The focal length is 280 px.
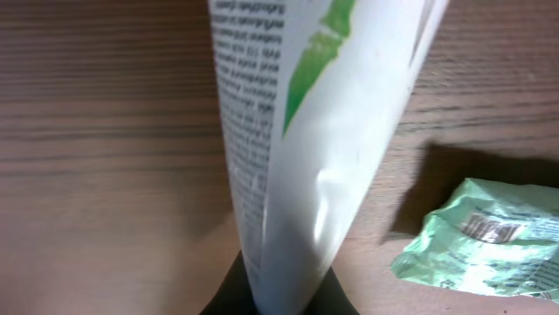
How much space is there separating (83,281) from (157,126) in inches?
5.91

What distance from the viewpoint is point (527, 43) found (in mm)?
102

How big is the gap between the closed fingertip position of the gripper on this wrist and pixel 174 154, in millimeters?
66

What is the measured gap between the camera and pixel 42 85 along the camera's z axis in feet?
0.335

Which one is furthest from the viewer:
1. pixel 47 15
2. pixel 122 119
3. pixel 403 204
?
pixel 403 204

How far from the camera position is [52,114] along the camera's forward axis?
0.359 feet

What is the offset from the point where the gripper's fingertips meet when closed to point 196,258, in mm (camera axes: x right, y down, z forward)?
(-52, 30, 86)

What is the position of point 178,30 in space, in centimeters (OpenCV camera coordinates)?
(-3.2, -4.1, 9.3)

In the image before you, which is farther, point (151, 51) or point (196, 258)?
point (196, 258)

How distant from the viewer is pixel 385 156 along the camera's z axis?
13.3 centimetres

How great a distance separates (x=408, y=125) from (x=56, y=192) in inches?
6.63

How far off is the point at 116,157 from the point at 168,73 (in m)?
0.050

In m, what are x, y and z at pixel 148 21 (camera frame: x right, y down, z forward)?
(-0.041, -0.043, 0.090)

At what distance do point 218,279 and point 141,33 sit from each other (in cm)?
16.7

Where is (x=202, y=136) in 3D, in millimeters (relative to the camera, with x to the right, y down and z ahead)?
(-32, -8, 120)

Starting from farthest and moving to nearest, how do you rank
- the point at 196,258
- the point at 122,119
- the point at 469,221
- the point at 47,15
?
the point at 196,258
the point at 469,221
the point at 122,119
the point at 47,15

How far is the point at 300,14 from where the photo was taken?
0.047 m

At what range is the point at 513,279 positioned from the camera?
152 mm

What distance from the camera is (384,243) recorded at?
0.182m

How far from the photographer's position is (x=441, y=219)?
5.56 inches

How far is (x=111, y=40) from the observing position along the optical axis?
9.4 cm

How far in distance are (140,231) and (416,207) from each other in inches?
6.17

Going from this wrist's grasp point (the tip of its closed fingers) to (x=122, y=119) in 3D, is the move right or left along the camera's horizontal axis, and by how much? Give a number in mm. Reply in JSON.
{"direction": "left", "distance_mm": 62}

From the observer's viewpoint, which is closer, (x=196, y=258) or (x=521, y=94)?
(x=521, y=94)

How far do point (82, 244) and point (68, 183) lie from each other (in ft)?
0.173

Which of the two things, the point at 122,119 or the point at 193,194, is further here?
the point at 193,194

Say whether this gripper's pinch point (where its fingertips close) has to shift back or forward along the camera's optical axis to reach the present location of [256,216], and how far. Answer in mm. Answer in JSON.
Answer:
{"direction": "back", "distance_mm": 34}
